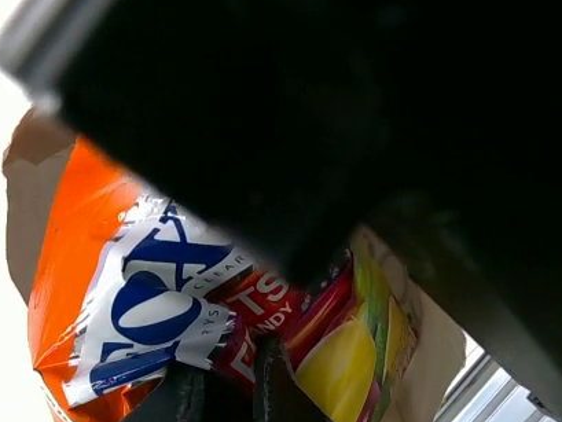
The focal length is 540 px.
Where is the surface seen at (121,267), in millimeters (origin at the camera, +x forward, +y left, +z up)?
(109, 33, -12)

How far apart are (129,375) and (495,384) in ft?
1.034

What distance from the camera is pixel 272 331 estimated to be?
13.0 cm

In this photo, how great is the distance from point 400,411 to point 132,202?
0.345 ft

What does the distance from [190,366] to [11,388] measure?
0.308 m

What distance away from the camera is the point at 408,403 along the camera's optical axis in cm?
16.8

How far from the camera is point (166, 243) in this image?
0.113 m

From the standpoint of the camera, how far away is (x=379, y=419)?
0.149 m

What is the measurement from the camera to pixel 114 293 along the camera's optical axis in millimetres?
109

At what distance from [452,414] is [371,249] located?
25.7 centimetres

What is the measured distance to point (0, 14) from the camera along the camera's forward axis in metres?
0.323

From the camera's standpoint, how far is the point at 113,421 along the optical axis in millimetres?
85

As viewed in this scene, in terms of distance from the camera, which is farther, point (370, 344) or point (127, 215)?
point (370, 344)

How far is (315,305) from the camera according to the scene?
0.444ft

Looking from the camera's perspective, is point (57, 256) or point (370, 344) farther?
point (370, 344)

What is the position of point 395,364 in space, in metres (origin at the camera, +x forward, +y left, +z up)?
(0.159, -0.034, -0.047)

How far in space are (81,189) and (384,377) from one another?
9.7cm

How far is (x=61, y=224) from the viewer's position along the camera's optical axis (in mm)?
123

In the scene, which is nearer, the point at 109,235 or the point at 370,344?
the point at 109,235

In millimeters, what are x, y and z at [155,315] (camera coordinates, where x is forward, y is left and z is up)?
(111, 26, -22)
